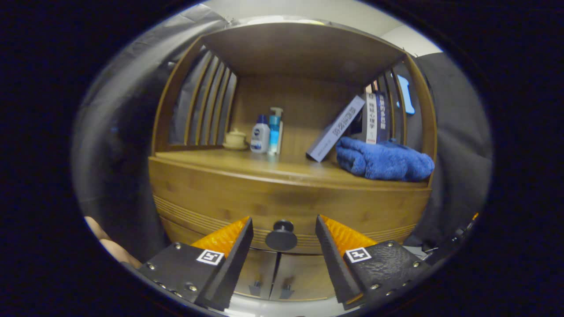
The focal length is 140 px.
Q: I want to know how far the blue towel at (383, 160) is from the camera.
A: around 17.8cm
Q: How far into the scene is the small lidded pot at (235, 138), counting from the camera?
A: around 45.5cm
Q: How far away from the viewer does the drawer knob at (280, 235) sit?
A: around 14.2cm
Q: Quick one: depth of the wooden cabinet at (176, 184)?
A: around 18.2cm
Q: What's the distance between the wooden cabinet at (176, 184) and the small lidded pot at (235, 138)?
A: around 30.6cm
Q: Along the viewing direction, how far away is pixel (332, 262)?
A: around 7.4cm
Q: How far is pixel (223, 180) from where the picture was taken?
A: around 17.5cm
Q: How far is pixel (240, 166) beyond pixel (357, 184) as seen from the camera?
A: around 3.1cm
